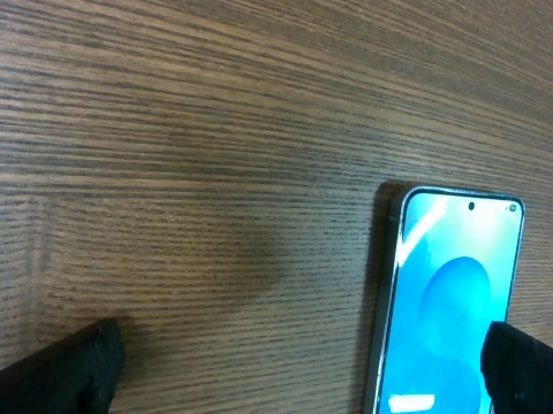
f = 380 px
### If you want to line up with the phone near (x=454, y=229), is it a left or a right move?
right

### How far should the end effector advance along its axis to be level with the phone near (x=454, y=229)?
Around 0.057 m forward.

